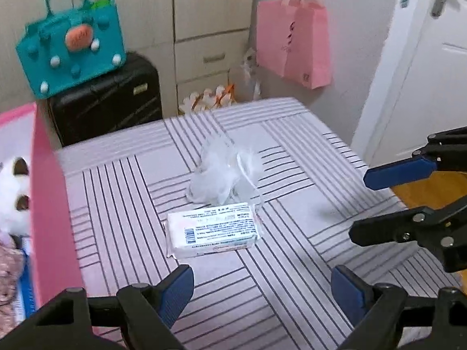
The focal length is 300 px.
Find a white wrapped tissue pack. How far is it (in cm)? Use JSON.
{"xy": [214, 230], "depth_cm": 26.9}
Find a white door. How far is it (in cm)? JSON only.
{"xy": [454, 44], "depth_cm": 76.9}
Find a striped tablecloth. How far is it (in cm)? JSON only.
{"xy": [296, 177], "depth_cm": 36.2}
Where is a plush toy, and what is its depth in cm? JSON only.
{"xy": [15, 197], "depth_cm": 21.9}
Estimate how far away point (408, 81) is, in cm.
81.6
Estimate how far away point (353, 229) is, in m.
0.18
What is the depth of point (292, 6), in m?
0.82
